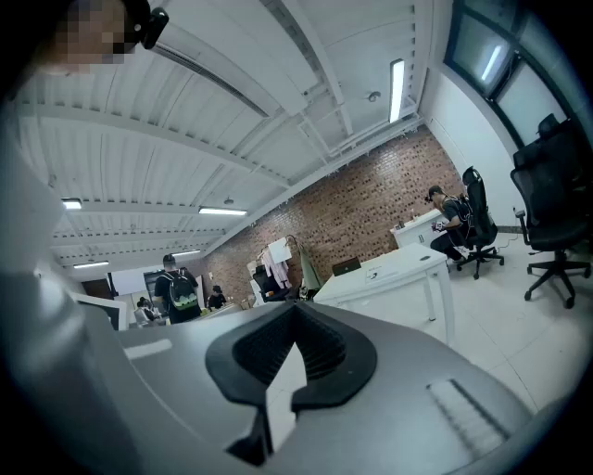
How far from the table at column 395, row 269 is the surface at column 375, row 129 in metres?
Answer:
Best guess: 2.67 meters.
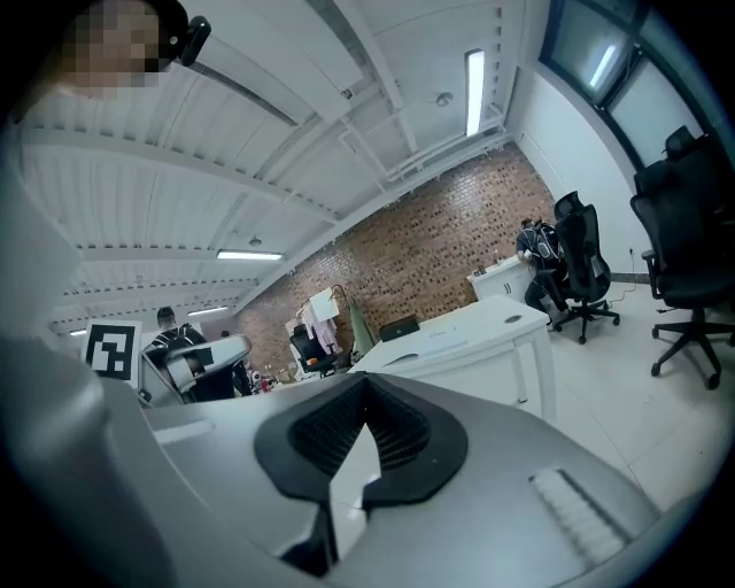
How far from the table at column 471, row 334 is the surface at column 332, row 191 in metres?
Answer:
Best guess: 2.79 meters.
